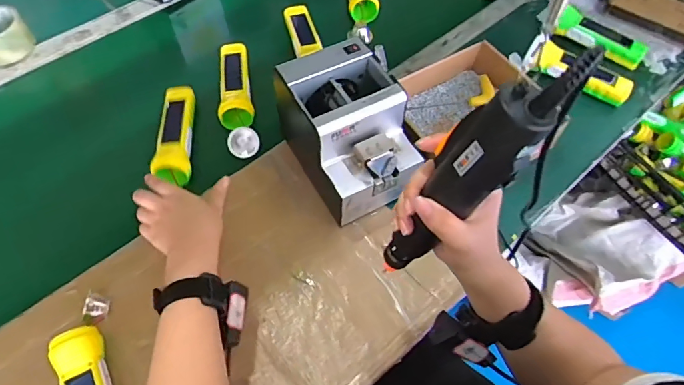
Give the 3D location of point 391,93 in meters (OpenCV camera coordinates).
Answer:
(0.059, -0.118, 0.545)

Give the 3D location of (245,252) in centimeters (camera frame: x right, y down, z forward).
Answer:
(-12.6, 7.9, 59.7)

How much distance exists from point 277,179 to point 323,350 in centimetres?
24.8

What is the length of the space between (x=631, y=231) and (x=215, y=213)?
3.776ft

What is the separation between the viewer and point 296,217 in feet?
2.07

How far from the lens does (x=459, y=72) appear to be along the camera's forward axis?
0.75 meters

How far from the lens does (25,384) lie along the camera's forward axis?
50.9 cm

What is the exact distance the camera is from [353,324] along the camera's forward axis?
55.7cm

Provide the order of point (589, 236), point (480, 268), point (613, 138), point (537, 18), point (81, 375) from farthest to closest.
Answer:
point (589, 236) > point (537, 18) > point (613, 138) > point (81, 375) > point (480, 268)

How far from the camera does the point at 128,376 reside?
1.705 feet

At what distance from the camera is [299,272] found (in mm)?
588

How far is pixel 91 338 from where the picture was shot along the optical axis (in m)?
0.50

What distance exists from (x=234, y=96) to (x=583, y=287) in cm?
103.3

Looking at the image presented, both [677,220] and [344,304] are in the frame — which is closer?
[344,304]

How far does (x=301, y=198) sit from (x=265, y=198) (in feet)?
0.16

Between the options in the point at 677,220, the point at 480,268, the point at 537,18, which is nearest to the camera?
the point at 480,268

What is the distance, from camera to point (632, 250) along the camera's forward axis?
125.6 cm

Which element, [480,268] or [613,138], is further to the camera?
[613,138]

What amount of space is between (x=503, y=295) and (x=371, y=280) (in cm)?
21.7

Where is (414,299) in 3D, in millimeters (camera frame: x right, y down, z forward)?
(90, 134, 571)

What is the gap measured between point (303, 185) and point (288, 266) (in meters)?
0.12

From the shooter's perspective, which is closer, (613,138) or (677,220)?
(613,138)

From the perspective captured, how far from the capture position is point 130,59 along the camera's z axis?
92.3cm
